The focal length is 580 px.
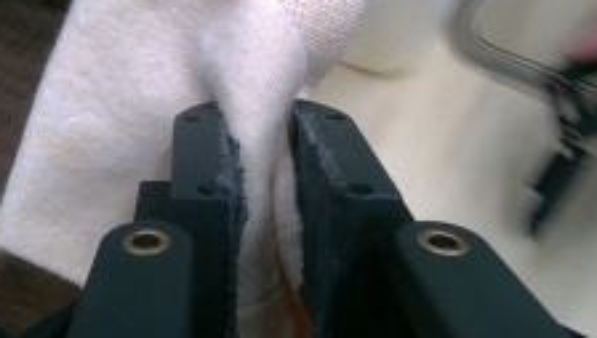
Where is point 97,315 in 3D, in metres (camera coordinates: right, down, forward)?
(-0.020, 0.015, 0.057)

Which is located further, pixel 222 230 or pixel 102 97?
pixel 102 97

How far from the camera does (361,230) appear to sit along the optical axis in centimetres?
8.0

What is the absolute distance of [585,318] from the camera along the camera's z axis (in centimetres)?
26.0

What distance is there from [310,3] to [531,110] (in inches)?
8.95

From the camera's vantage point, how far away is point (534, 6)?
1.117 feet

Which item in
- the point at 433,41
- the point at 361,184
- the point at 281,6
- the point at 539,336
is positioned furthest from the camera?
the point at 433,41

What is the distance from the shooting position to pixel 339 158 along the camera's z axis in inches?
3.46

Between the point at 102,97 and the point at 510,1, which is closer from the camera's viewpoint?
the point at 102,97

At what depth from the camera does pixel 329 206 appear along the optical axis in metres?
0.08

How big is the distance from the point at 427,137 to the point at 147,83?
216mm

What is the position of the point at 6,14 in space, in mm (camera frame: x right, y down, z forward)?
(-195, -103, 356)

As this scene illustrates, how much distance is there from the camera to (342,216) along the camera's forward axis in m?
0.08

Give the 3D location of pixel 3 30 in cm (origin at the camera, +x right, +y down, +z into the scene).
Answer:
(-19.2, -9.0, 34.9)

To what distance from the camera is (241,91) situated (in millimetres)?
100

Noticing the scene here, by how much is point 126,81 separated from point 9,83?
264 mm

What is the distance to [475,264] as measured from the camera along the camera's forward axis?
2.80 inches

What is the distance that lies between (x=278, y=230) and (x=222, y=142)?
1.8cm

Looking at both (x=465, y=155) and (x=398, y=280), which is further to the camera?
(x=465, y=155)

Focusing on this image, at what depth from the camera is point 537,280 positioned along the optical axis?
0.27 metres

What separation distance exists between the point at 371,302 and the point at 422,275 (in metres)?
0.02

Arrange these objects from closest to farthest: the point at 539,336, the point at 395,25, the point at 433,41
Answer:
the point at 539,336
the point at 395,25
the point at 433,41

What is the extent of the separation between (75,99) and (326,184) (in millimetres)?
54
